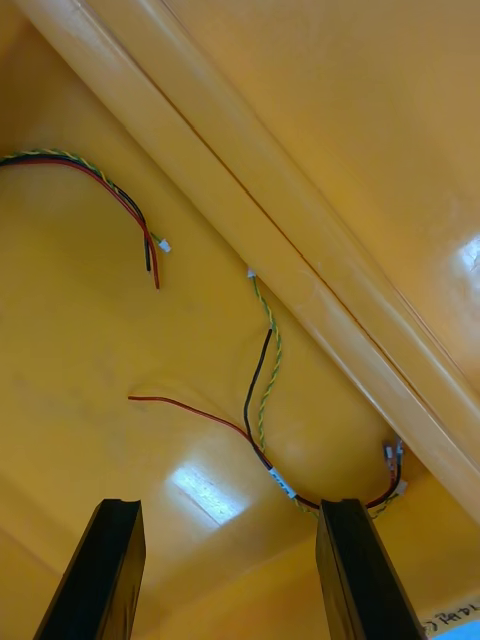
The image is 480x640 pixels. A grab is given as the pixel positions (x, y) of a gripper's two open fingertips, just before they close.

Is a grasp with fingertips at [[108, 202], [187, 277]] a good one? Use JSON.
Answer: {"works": false, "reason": "slips"}

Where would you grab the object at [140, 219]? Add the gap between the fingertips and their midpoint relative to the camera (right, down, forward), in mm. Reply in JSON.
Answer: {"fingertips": [[121, 243], [171, 225]], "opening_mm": 28, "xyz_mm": [-42, -42, 194]}

